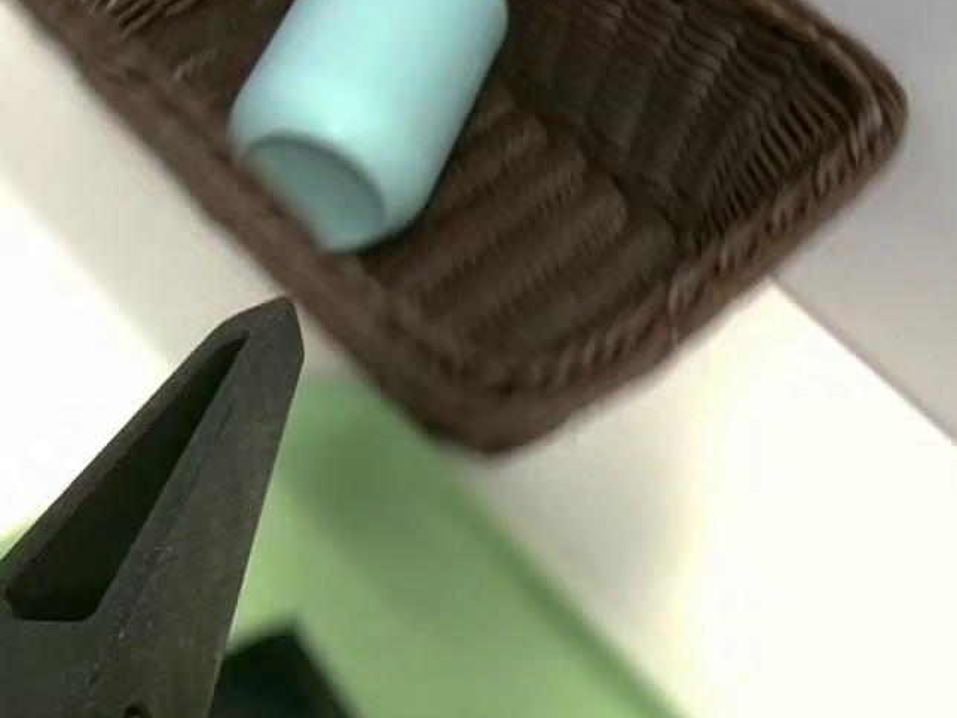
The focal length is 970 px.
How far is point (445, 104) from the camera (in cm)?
32.3
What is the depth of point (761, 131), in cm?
34.0
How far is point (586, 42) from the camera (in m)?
0.375
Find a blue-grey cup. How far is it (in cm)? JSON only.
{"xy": [372, 72], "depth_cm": 30.1}
